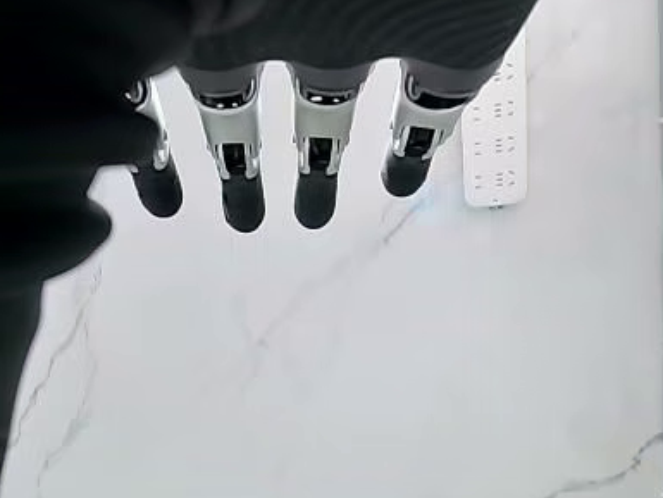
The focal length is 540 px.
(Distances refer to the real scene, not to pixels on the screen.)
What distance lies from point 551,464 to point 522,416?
0.253 feet

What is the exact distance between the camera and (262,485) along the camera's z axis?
0.924 meters

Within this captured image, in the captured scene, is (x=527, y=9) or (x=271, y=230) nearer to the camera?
(x=527, y=9)

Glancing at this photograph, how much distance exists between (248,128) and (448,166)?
0.616 metres

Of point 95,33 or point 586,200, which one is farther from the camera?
point 586,200

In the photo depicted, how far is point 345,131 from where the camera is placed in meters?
0.166

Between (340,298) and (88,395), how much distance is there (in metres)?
0.583

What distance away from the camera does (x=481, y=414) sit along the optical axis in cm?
78.0

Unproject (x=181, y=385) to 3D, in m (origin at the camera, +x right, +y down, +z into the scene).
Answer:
(-0.269, 0.246, 0.934)

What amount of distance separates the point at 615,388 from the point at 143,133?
78.3 centimetres

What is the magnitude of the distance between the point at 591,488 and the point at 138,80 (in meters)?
0.855

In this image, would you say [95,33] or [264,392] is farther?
[264,392]

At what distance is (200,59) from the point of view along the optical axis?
0.078m

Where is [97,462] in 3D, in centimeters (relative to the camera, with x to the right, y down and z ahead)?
(-48.8, 44.6, 105.3)

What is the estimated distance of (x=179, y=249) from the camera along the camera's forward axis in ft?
2.873

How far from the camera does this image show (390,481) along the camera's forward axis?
842 mm

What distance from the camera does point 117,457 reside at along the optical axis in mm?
1028

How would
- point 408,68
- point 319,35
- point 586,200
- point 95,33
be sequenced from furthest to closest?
point 586,200, point 408,68, point 319,35, point 95,33

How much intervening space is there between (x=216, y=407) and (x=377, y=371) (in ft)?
1.007

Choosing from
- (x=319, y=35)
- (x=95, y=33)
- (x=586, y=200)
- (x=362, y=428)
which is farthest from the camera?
(x=362, y=428)

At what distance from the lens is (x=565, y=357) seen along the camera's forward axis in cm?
73.4

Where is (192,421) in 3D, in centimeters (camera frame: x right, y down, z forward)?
(-25.4, 31.6, 94.5)

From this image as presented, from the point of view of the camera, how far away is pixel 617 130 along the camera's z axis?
671 mm
